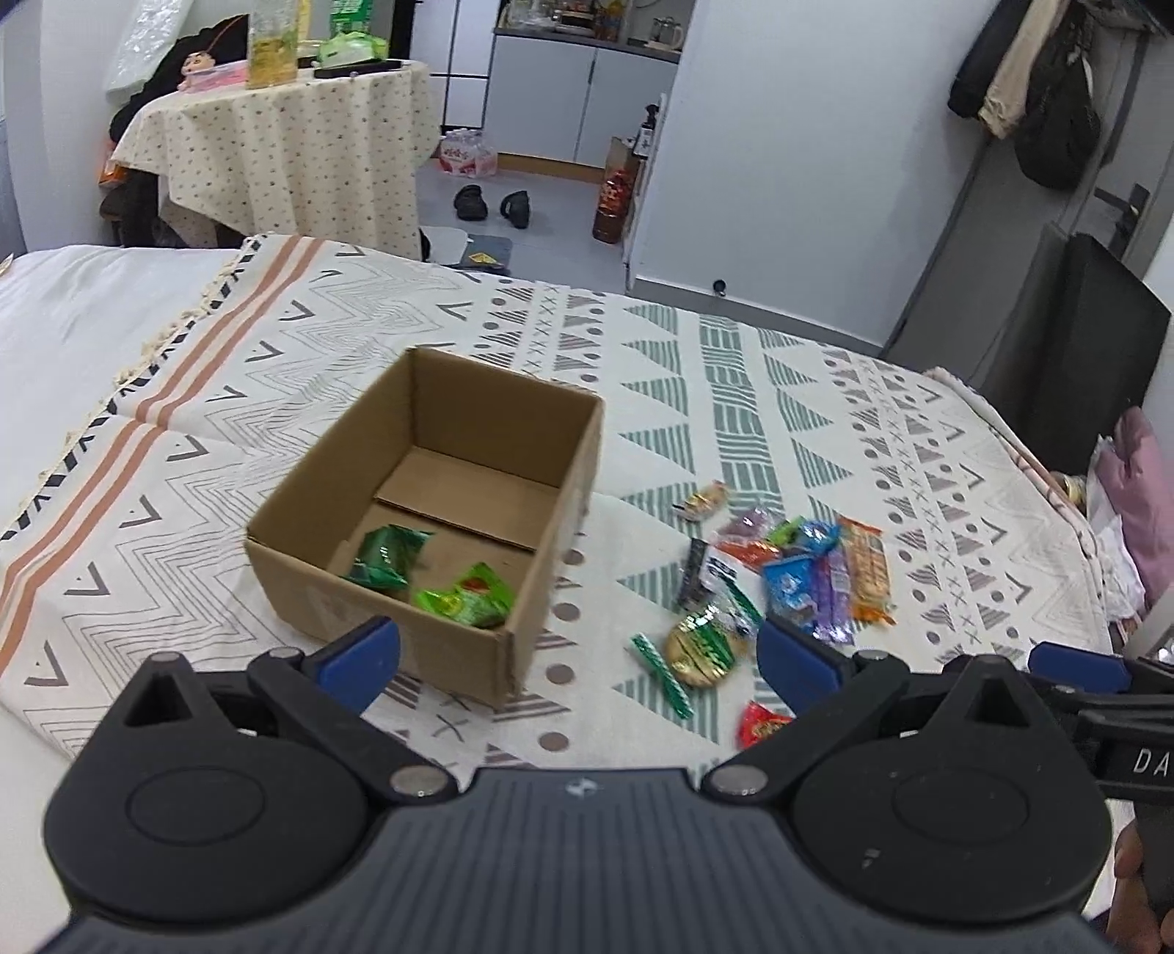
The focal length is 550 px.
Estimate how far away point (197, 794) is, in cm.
4.7
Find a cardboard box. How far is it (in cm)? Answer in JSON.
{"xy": [478, 455], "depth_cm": 42.9}
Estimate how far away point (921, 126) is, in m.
1.089
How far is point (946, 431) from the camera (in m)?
0.609
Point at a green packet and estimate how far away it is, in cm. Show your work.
Position in the image: (389, 551)
Edges: (361, 543), (412, 567)
Span in the image = √((412 − 361)² + (567 − 543)²) = 56 px
Actual span ≈ 3.5 cm
Depth = focal length × actual span ÷ span in the image = 550 × 3.5 ÷ 56 = 34.4 cm
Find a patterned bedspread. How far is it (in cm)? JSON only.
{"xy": [124, 561], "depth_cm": 30.9}
